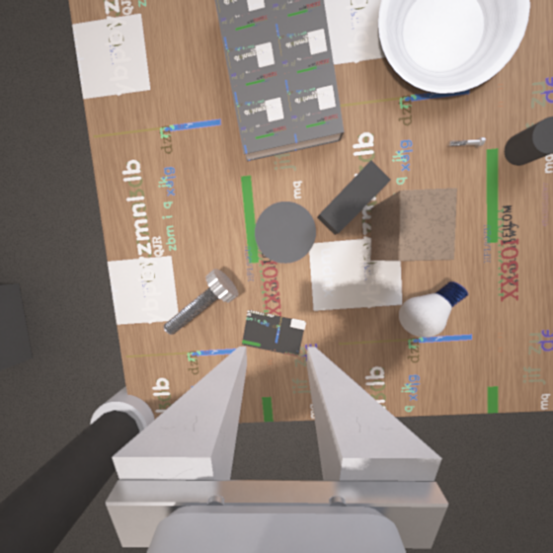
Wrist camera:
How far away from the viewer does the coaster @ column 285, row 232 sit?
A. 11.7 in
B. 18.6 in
A

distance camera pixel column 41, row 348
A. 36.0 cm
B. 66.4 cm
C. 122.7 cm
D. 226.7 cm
C

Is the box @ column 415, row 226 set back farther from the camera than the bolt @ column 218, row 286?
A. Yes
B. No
B

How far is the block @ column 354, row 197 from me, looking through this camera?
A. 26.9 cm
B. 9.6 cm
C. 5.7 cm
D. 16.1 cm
A

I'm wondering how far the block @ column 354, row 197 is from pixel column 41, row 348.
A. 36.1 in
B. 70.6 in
B

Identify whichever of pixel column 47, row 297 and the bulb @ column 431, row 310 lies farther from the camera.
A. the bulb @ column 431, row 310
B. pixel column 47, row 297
B

